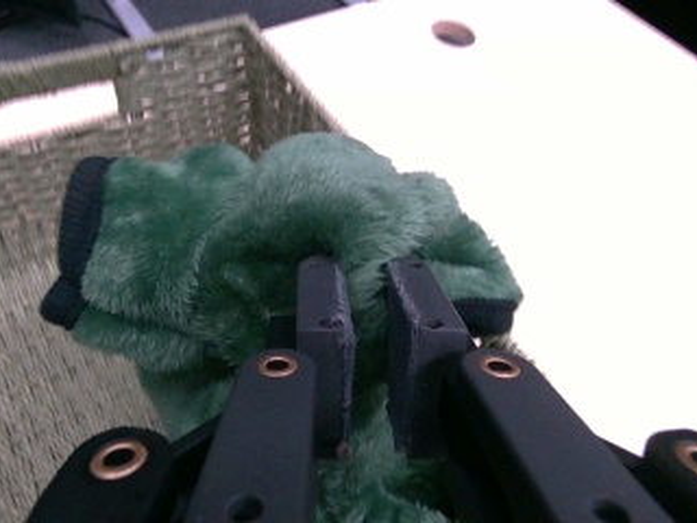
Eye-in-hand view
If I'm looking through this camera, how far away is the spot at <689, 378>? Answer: 344mm
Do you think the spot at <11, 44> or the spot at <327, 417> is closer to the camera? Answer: the spot at <327, 417>
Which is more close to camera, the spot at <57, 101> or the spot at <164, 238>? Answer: the spot at <164, 238>
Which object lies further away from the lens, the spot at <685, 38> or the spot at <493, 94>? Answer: the spot at <685, 38>
